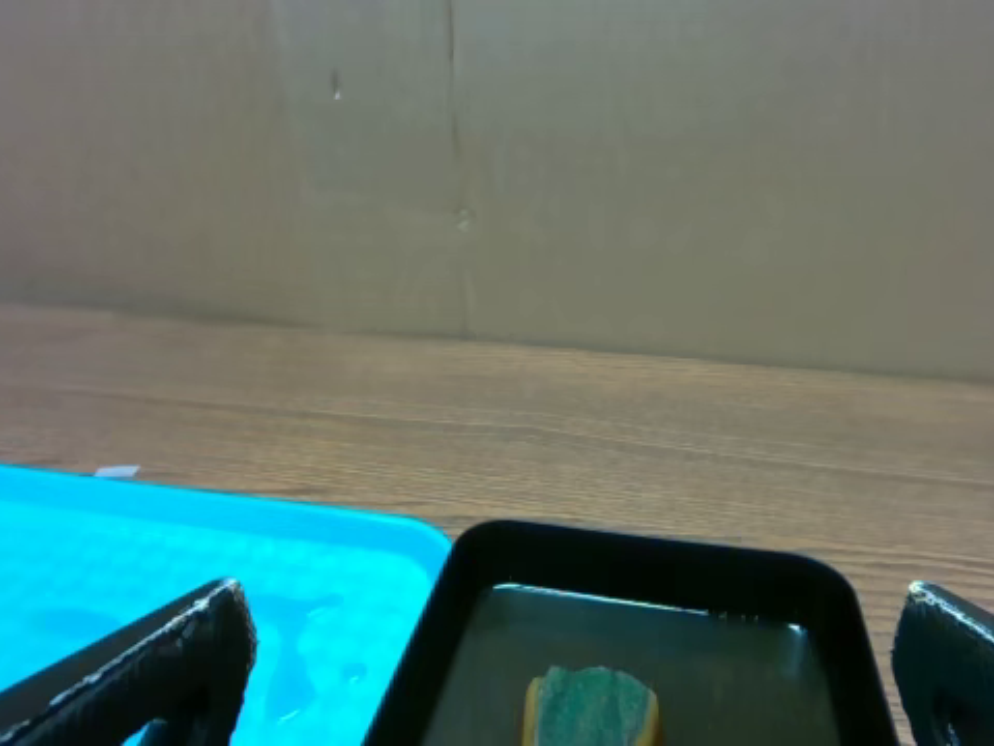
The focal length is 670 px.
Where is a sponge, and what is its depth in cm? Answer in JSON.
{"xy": [591, 707], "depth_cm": 26.1}
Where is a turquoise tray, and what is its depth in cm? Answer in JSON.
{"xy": [52, 552], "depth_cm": 36.8}
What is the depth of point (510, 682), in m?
0.299
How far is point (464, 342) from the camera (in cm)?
65.5
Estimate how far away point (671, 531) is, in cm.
40.8
